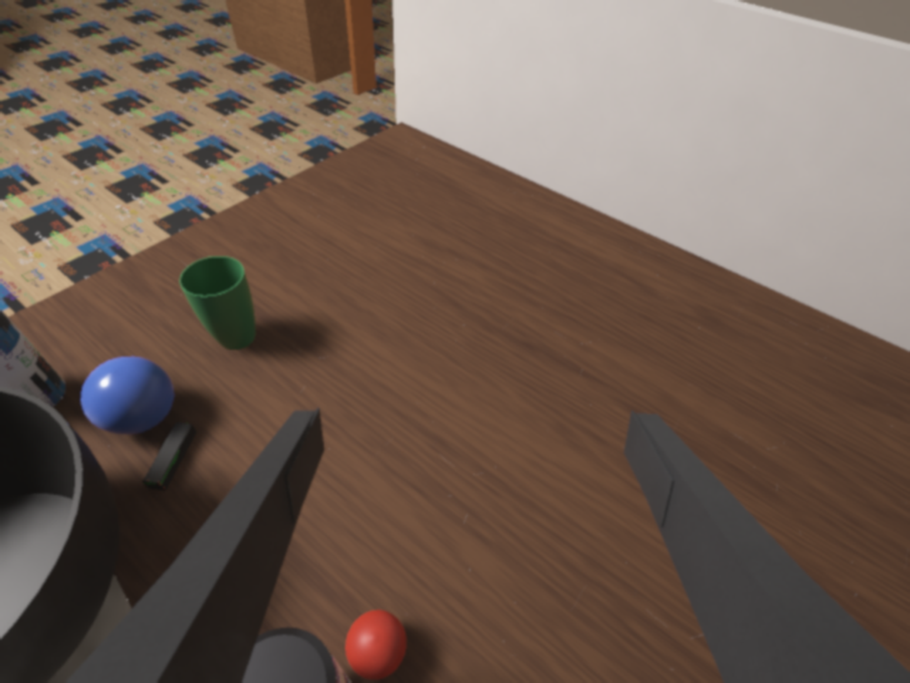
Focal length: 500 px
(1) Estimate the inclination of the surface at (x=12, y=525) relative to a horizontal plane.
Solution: 0°.
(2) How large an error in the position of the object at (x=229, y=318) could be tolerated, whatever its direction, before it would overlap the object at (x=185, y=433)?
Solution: 9.0 cm.
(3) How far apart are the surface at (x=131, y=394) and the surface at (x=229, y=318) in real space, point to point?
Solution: 10.4 cm.
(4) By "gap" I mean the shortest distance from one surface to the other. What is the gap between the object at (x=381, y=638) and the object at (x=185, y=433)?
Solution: 19.6 cm.
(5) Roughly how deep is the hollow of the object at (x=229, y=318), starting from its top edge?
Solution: 8.4 cm.
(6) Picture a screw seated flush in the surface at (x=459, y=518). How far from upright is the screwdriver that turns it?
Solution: 0°.
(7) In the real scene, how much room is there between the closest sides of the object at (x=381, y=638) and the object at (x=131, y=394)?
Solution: 23.9 cm.
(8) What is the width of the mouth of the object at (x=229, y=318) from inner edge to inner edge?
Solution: 5.3 cm.
